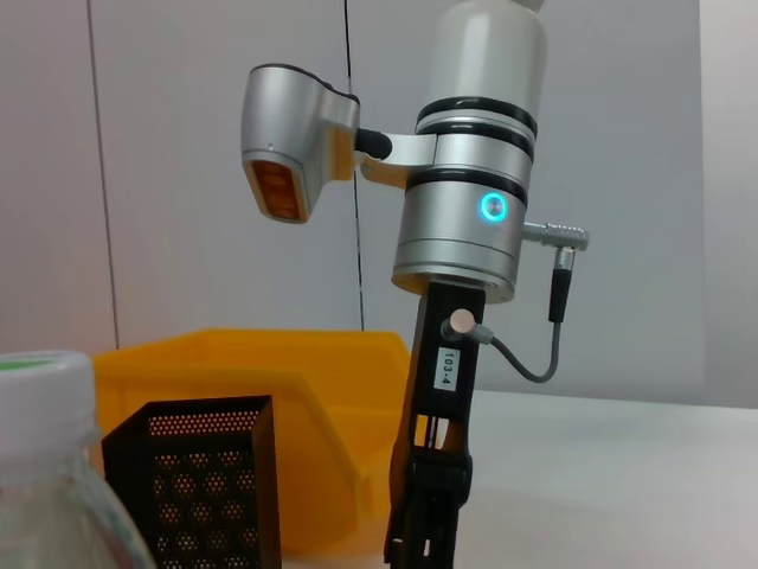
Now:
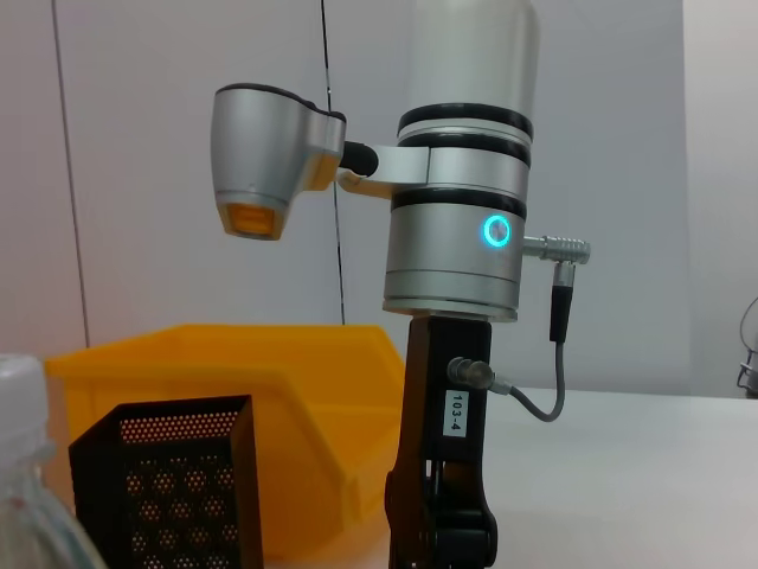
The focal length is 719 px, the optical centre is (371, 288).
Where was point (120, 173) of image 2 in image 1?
[150, 183]
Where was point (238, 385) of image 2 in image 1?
[260, 386]
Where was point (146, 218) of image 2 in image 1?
[173, 226]
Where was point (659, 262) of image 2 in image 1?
[673, 273]
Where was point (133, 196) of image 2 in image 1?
[161, 204]
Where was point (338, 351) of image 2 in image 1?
[355, 355]
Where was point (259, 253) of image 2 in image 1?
[281, 259]
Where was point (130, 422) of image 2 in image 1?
[158, 419]
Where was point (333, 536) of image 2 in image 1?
[347, 532]
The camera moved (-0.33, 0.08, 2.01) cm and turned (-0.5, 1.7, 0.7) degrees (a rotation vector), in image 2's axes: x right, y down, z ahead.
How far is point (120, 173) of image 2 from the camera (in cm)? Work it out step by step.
Same point in image 1: (150, 183)
Lens distortion: small
Without the rotation = (150, 183) rotated by (0.5, -1.7, -0.7) degrees = (125, 178)
Disparity in x = 125 - 120 = 5 px, too small to triangulate
Depth by eye: about 58.2 cm
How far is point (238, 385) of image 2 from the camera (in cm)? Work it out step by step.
Same point in image 1: (260, 386)
Lens distortion: small
Without the rotation = (260, 386) rotated by (0.5, -1.7, -0.7) degrees = (239, 382)
Disparity in y = 382 - 385 = -3 px, too small to triangulate
Depth by eye: about 41.3 cm
